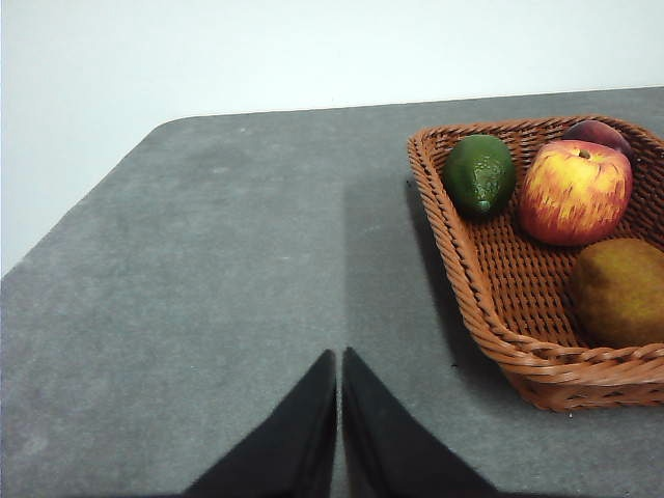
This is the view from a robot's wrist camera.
* **depth to the spot at pixel (645, 427) (cm):** 23
* **the spot at pixel (99, 424) camera range (cm):** 25
* **the spot at pixel (122, 475) camera range (cm):** 23
* **the spot at pixel (411, 59) distance to camera (cm):** 67
